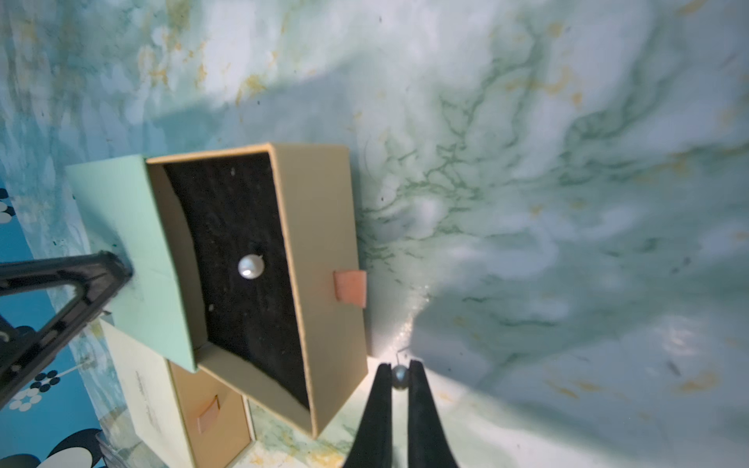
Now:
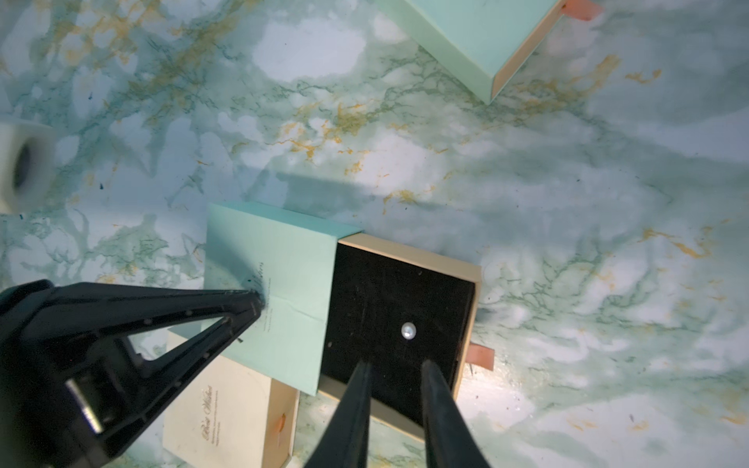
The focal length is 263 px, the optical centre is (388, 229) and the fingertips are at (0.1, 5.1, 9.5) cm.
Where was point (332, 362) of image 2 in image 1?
[218, 329]
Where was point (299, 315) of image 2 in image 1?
[154, 274]
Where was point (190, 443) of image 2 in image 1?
[148, 431]
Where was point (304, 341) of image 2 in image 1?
[165, 305]
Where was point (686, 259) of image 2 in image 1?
out of view
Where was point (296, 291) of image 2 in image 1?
[143, 245]
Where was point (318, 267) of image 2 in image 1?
[142, 207]
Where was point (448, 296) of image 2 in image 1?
[268, 196]
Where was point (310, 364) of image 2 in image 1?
[178, 333]
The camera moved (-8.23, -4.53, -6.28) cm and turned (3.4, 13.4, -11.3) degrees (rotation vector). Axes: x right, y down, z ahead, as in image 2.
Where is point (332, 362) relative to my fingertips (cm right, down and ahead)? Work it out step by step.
Match in image 1: (218, 329)
Lens distortion: small
Corrected for the turn = (218, 329) rotated by (-3.4, -13.4, 11.3) degrees = (83, 321)
Disparity in x = 83 - 332 = -249 px
Pixels from centre = 83 - 388 = -305 px
Depth = (focal length * move right - pixels from centre * move ahead) / disparity = (263 * (-8.23) - (-305) * (-6.28)) / (-249) = (-2164.49 - 1915.4) / (-249) = -4079.89 / (-249) = 16.4 cm
Right of the camera ~ -3.5 cm
Down from the camera ~ 7.8 cm
From the fingertips = (right, down, depth) - fingertips = (-3.5, 7.8, 16.4) - (0.1, 5.1, 9.5) = (-3.6, 2.7, 6.9) cm
Between the fingers? no
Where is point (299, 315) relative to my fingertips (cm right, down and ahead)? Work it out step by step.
Match in image 1: (154, 274)
Lens distortion: small
Corrected for the turn = (154, 274) rotated by (-3.4, -13.4, 11.3) degrees = (0, 237)
Disparity in x = 0 - 299 = -299 px
Pixels from centre = 0 - 388 = -388 px
Depth = (focal length * move right - pixels from centre * move ahead) / disparity = (263 * (-8.23) - (-388) * (-6.28)) / (-299) = (-2164.49 - 2436.64) / (-299) = -4601.13 / (-299) = 15.4 cm
Right of the camera ~ -5.3 cm
Down from the camera ~ 4.7 cm
From the fingertips = (right, down, depth) - fingertips = (-5.3, 4.7, 15.4) - (0.1, 5.1, 9.5) = (-5.4, -0.4, 5.9) cm
Between the fingers? no
